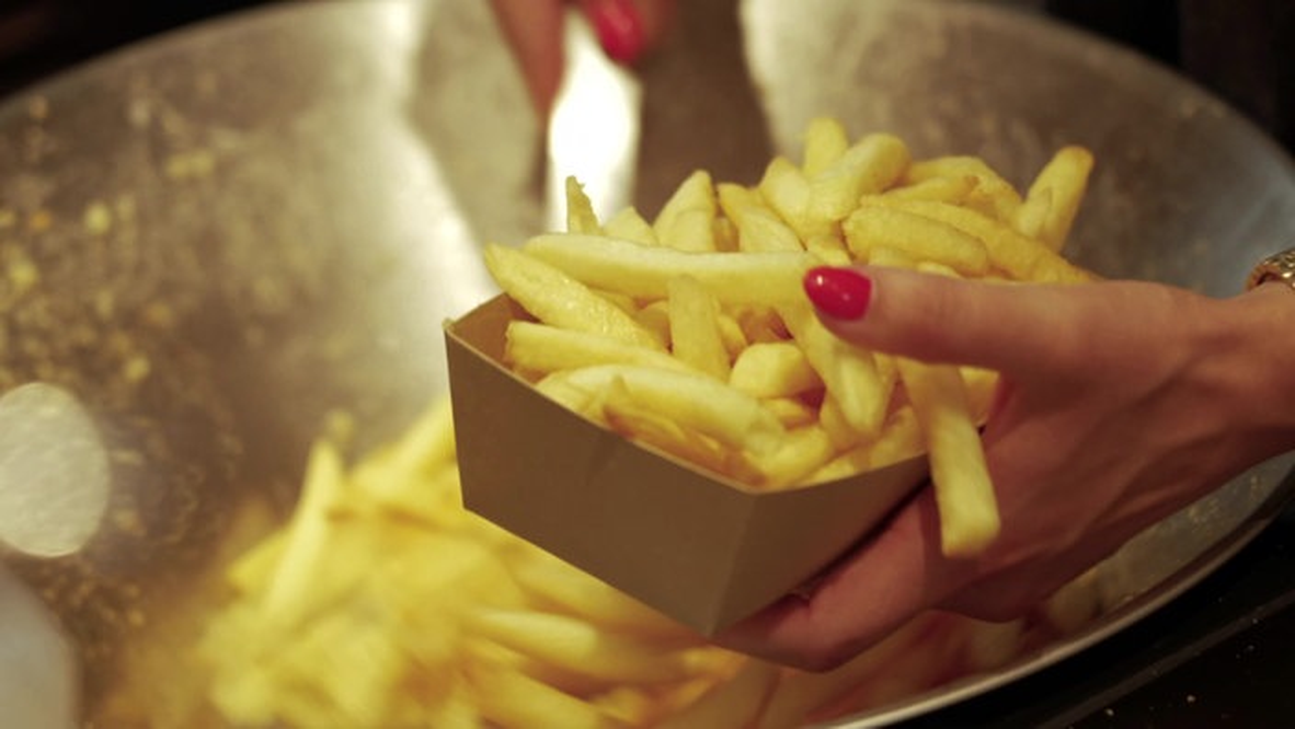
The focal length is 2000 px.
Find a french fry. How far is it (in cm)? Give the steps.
Position in the image: (674, 264)
Edges: (523, 249), (799, 282)
Size in the image = √((799 − 523)² + (282 − 249)²) = 278 px
Real size ≈ 6.2 cm
Depth = focal length × real size / size in the image = 2000 × 6.2 / 278 = 44.6 cm
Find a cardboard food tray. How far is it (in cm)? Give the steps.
Position in the image: (641, 496)
Edges: (457, 422), (825, 566)
Size in the image = √((825 − 457)² + (566 − 422)²) = 395 px
Real size ≈ 8.6 cm
Depth = focal length × real size / size in the image = 2000 × 8.6 / 395 = 43.5 cm
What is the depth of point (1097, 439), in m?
0.43
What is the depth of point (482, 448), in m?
0.46
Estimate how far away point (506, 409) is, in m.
0.44
